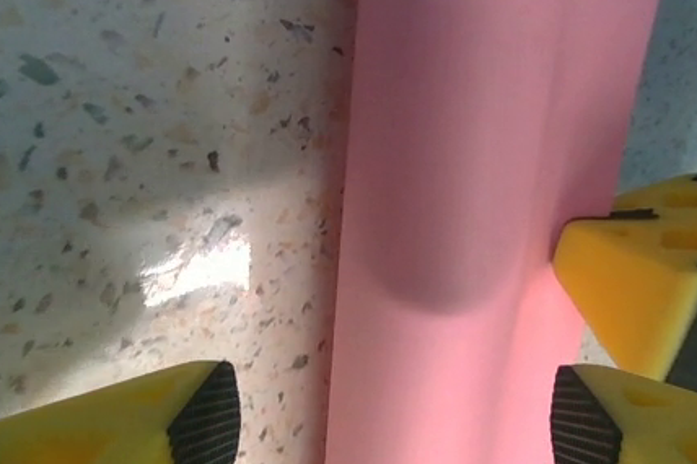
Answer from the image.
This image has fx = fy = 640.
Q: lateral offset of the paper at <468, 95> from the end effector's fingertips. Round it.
Right: 1cm
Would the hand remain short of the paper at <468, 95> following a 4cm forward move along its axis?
No
